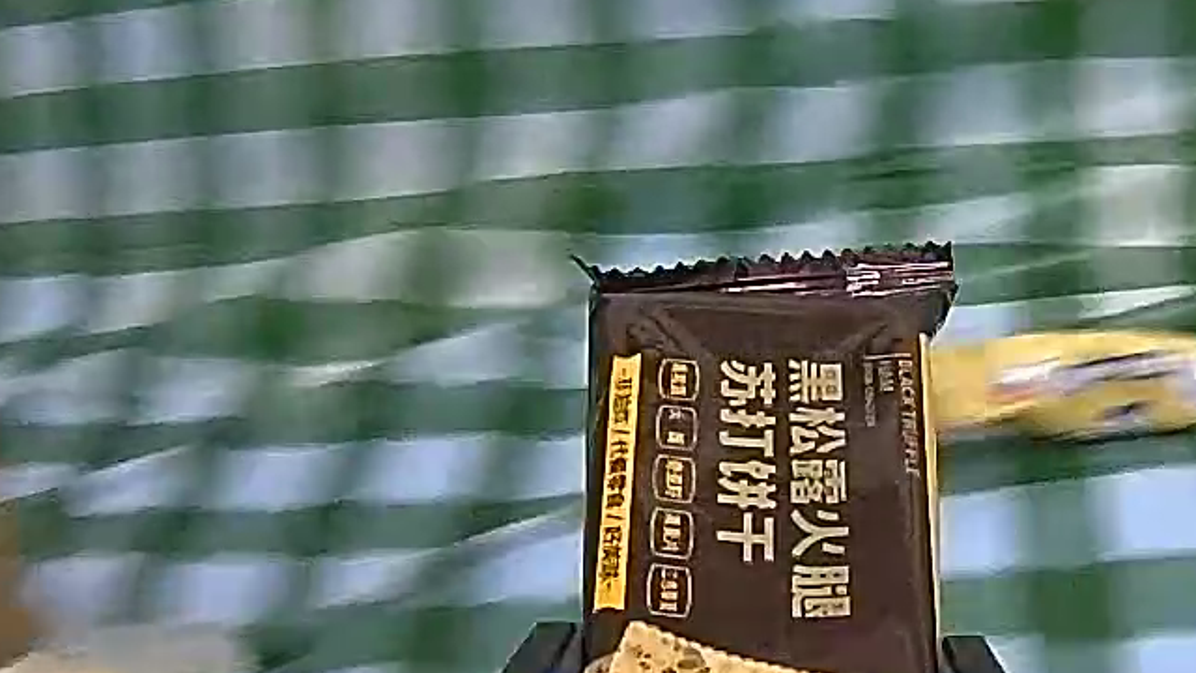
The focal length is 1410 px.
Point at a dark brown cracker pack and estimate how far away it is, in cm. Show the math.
Position in the image: (765, 632)
Edges: (581, 643), (941, 641)
Size in the image = sqrt((941 - 581)^2 + (643 - 641)^2) = 360 px
Real size ≈ 3.6 cm
Distance from the camera = focal length * real size / size in the image = 1410 * 3.6 / 360 = 14.1 cm
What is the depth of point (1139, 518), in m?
0.38
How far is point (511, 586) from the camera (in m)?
0.40
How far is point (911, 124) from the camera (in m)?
0.51
